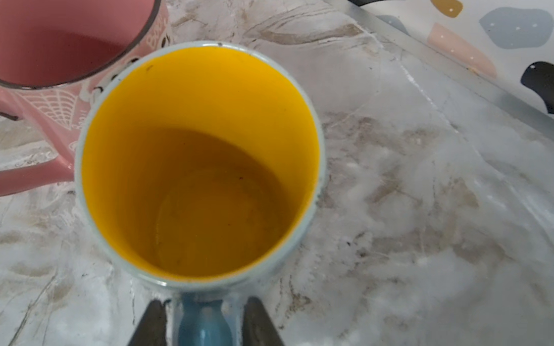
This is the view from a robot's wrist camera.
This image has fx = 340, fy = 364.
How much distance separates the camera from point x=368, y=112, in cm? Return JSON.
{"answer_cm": 26.1}
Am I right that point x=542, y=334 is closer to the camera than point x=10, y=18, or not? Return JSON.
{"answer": false}
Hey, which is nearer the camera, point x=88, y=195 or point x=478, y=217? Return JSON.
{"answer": "point x=88, y=195"}
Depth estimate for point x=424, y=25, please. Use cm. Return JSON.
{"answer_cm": 30.5}
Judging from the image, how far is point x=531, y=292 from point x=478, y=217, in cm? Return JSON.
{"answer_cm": 4.0}
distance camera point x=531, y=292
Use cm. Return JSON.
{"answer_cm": 22.7}
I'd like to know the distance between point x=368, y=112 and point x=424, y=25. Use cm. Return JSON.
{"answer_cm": 10.4}
